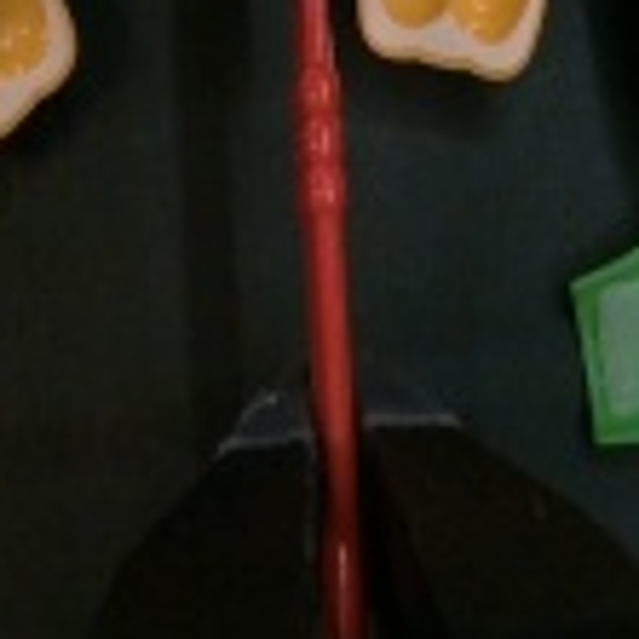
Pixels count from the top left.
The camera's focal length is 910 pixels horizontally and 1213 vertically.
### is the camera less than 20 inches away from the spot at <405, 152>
Yes

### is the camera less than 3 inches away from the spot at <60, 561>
No

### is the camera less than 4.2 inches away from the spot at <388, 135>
No

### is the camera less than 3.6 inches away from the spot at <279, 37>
No

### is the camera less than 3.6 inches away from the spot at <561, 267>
No

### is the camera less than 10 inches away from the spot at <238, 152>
Yes

